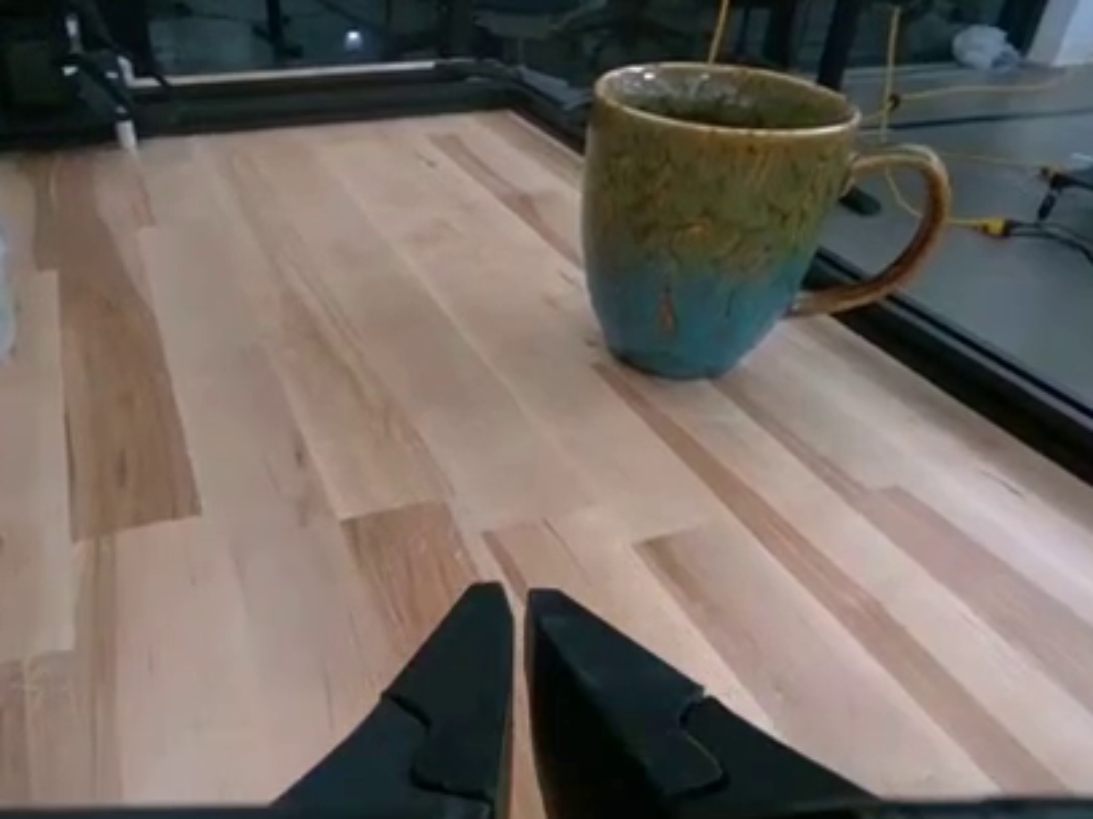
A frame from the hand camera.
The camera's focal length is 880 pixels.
For a two-finger grasp, how wide is the green-and-brown mug? Don't use digits.
Six inches.
The green-and-brown mug — depth? Don't use digits.
Thirteen inches.
